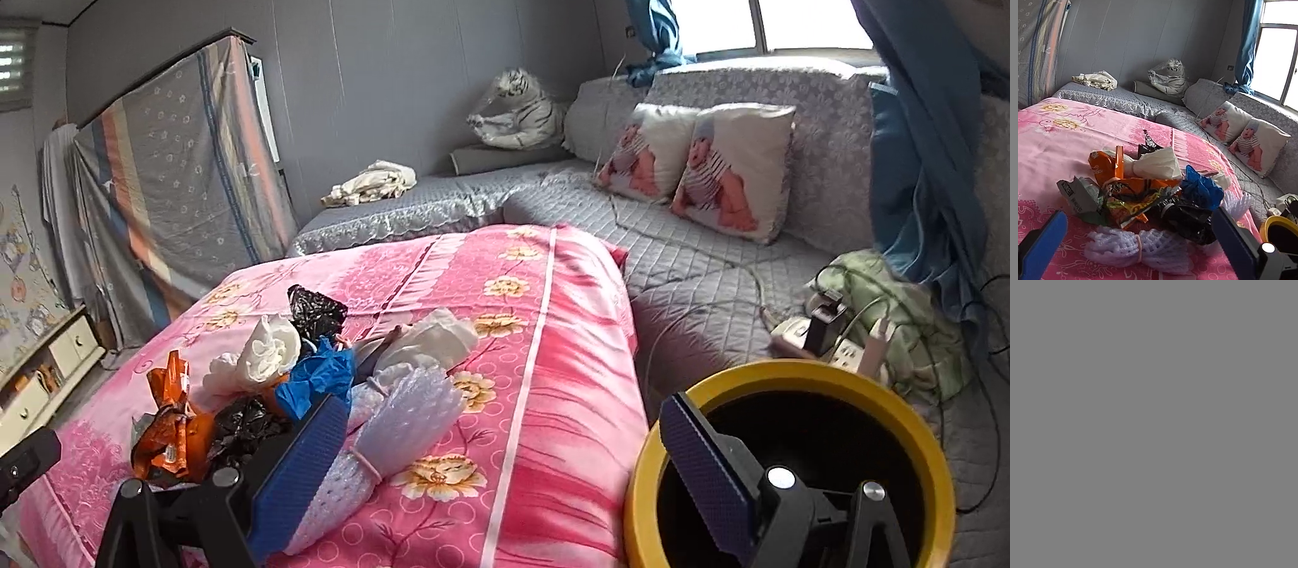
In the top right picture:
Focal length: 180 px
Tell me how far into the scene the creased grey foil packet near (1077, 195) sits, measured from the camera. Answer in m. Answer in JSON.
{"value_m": 0.20}
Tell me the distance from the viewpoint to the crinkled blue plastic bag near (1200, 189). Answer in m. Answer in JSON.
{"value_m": 0.28}
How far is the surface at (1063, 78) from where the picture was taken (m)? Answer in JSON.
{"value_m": 2.11}
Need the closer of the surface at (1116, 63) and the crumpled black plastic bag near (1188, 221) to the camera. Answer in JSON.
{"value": "crumpled black plastic bag near (1188, 221)"}
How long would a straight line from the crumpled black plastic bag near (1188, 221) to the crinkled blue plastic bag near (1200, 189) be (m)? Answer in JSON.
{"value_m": 0.08}
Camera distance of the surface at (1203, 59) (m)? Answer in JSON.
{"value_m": 2.58}
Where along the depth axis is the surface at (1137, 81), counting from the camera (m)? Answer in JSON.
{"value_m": 2.27}
